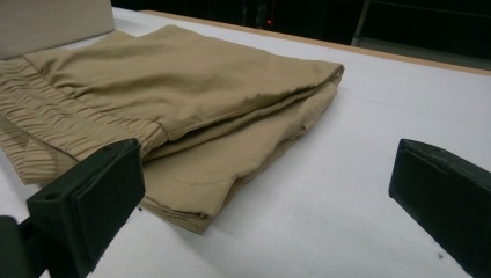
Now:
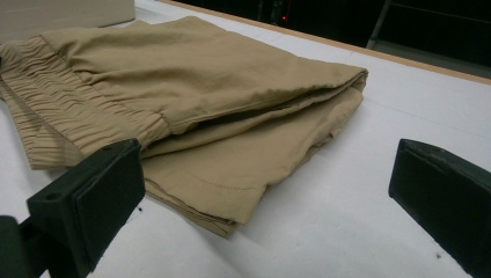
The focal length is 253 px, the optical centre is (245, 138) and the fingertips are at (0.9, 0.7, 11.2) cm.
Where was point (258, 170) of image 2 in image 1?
[229, 165]
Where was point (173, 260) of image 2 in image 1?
[145, 258]
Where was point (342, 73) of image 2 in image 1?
[321, 70]
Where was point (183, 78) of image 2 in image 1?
[169, 84]
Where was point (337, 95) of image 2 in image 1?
[316, 90]
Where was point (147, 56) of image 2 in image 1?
[130, 66]
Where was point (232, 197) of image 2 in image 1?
[202, 192]
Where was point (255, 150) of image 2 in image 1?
[229, 147]
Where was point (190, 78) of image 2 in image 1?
[176, 83]
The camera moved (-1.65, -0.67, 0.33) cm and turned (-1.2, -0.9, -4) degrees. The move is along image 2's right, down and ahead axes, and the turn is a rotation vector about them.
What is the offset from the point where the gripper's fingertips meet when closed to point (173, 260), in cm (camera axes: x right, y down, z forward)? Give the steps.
Same point in image 1: (145, 258)
Lens distortion: small
With the camera's turn undone = (145, 258) rotated by (1.2, 0.9, 4) degrees = (143, 244)
Shift in x = 143 − 173 = -30 px
Pixels from centre = 143 − 245 = -102 px
Depth = (focal length × move right − pixels from centre × move ahead) / shift = (253 × (-1.65) − (-102) × 0.33) / (-30) = (-417.45 − (-33.66)) / (-30) = -383.79 / (-30) = 12.8 cm
Right of the camera = (x − centre x) × depth / focal length = (173 − 245) × 12.8 / 253 = -3.6 cm
Down from the camera = (y − centre y) × depth / focal length = (260 − 138) × 12.8 / 253 = 6.2 cm
From the fingertips = (right, down, depth) − fingertips = (-3.6, 6.2, 12.8) − (0.9, 0.7, 11.2) = (-4.5, 5.5, 1.6) cm
If I closed now, would that point be between the fingertips? no
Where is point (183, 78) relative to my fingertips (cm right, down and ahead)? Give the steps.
Same point in image 1: (169, 84)
Lens distortion: small
With the camera's turn undone = (169, 84) rotated by (1.2, 0.9, 4) degrees = (177, 74)
Shift in x = 177 − 183 = -6 px, too small to triangulate
Depth by eye ≈ 23.8 cm
Right of the camera = (x − centre x) × depth / focal length = (183 − 245) × 23.8 / 253 = -5.8 cm
Down from the camera = (y − centre y) × depth / focal length = (78 − 138) × 23.8 / 253 = -5.6 cm
From the fingertips = (right, down, depth) − fingertips = (-5.8, -5.6, 23.8) − (0.9, 0.7, 11.2) = (-6.7, -6.3, 12.6) cm
If I closed now, would that point be between the fingertips? no
